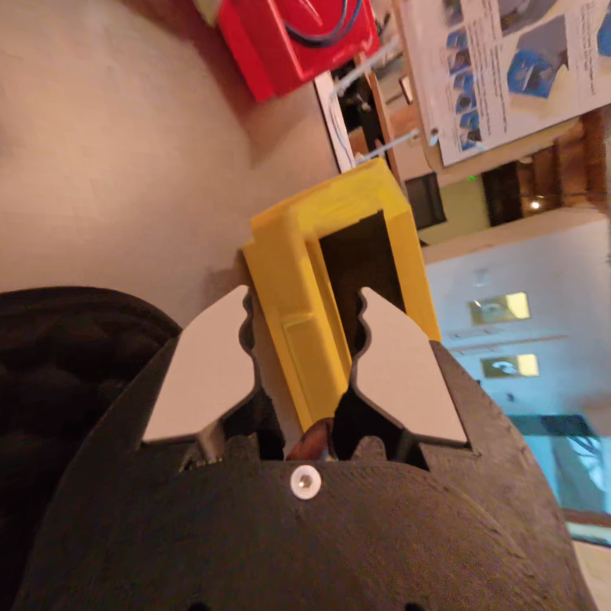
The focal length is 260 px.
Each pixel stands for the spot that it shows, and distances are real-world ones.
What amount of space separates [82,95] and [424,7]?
0.536 meters

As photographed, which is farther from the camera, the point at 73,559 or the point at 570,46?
the point at 570,46

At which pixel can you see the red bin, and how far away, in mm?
(264,59), 210 mm

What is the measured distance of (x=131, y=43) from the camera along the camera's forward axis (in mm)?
136

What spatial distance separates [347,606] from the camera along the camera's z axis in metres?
0.037

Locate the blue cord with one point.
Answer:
[317, 39]

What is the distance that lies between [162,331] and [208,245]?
70 millimetres

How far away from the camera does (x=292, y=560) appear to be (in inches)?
1.59

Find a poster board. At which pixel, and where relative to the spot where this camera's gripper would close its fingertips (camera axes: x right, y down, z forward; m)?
[512,66], offset (0.319, -0.360, 0.250)

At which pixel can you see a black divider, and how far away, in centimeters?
(357, 257), 26.9 centimeters

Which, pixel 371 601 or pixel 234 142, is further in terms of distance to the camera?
pixel 234 142

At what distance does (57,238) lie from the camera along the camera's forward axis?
92 mm

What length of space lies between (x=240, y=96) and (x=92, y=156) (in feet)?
0.548

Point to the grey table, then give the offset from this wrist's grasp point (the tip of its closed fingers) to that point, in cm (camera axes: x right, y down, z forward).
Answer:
[132, 165], offset (-8.2, -5.9, -2.2)

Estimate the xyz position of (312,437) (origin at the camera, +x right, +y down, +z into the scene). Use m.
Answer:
(0.003, 0.048, 0.094)

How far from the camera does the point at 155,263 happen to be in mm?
123

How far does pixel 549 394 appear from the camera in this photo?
435.1cm

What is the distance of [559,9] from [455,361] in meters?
0.618

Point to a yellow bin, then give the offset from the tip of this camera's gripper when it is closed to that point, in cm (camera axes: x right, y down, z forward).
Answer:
[291,297], offset (-0.8, 0.4, 0.7)

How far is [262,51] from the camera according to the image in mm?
206

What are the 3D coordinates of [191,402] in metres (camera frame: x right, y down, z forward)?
(-0.031, 0.026, 0.069)

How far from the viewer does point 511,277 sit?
3992 millimetres

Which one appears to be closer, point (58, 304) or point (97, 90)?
point (58, 304)
